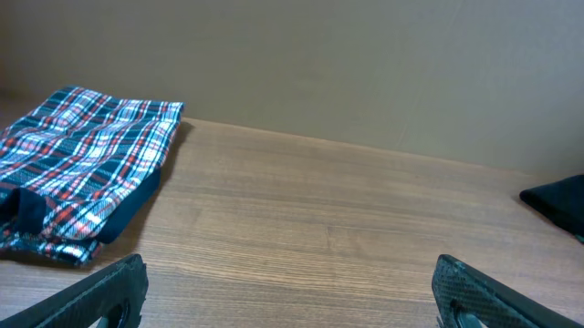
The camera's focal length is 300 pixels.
Laterally, the plaid cloth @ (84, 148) lies away from the gripper tips by 11.2 in left.
The forward distance from the fingertips along the gripper's pointing direction to the plaid cloth is 11.8 in.
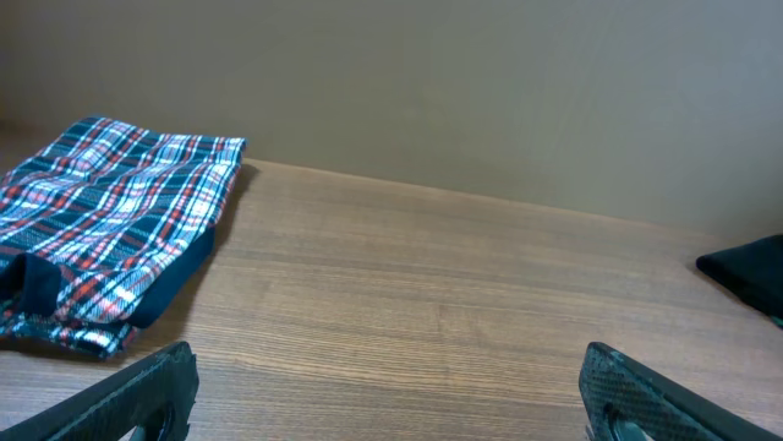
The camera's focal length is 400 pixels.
Laterally, the plaid cloth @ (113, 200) lies away from the gripper tips by 11.3 in left.
The forward distance from the fingertips along the gripper's pointing direction to the plaid cloth is 11.8 in.
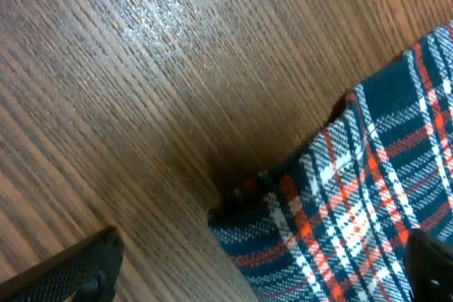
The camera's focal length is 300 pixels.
Laterally, the plaid cloth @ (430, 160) lies away from the gripper tips by 2.8 in right.
The forward distance from the fingertips along the gripper's pointing direction to the plaid cloth is 1.5 in.
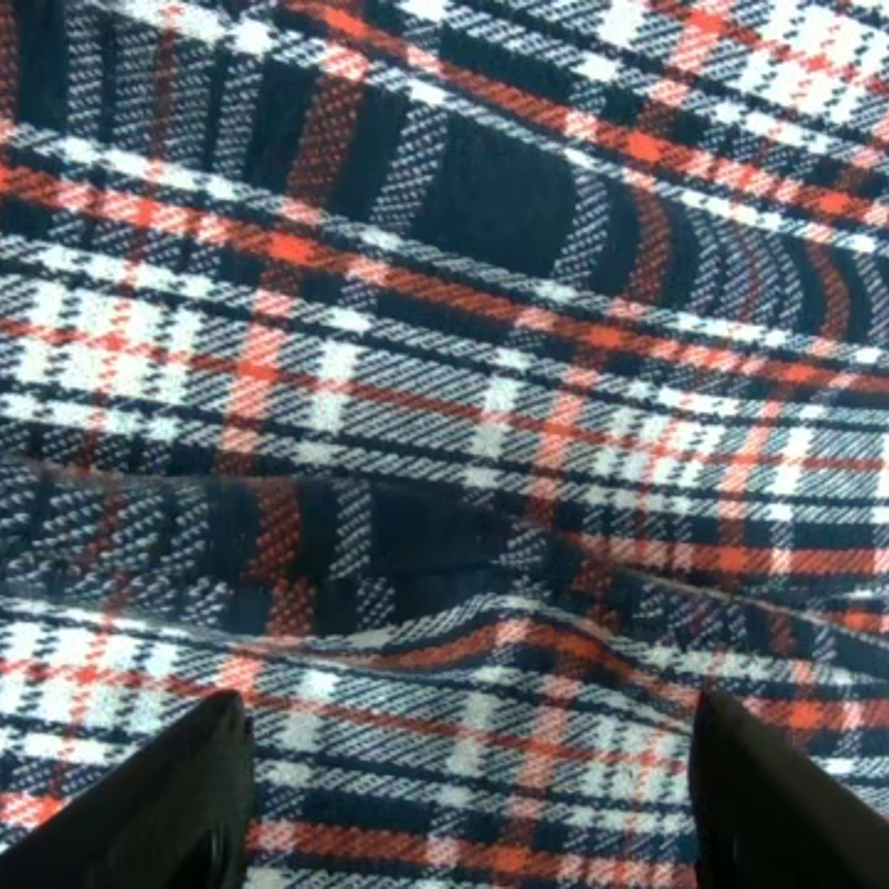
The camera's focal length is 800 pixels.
The forward distance from the fingertips along the gripper's pointing direction to the plaid cloth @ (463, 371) is 2.0 in.
